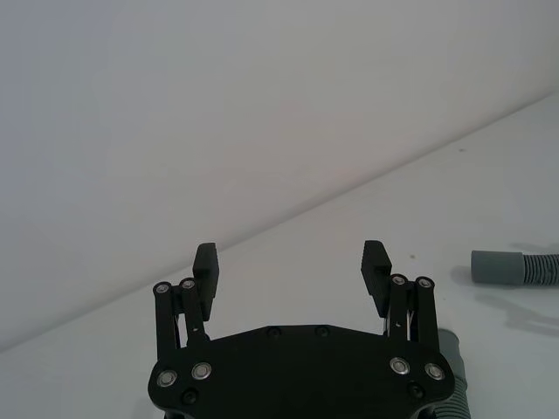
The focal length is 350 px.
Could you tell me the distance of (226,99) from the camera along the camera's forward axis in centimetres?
43.2

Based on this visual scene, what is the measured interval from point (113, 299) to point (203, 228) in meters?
0.169

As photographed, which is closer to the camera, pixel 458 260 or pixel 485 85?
pixel 458 260

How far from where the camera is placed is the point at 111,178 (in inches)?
16.68

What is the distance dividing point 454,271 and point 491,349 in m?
0.094

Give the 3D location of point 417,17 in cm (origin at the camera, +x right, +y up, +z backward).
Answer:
(19.6, 27.4, -48.2)

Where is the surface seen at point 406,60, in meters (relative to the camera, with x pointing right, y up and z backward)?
(0.191, 0.225, -0.509)

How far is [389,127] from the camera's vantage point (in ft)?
1.809

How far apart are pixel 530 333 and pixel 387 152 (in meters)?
0.351

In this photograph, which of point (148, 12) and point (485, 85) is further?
point (485, 85)

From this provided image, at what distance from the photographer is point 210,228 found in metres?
0.506

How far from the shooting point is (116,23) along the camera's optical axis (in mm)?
356

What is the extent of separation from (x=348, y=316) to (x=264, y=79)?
0.996ft

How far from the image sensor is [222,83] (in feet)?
1.387

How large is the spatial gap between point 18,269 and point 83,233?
8.9 centimetres

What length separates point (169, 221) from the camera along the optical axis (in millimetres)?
479

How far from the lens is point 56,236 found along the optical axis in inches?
16.93

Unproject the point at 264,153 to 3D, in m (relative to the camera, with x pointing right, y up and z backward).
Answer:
(-0.020, 0.081, -0.481)

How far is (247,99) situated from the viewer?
0.443m

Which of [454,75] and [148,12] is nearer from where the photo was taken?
[148,12]

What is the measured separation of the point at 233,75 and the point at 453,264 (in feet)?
1.107
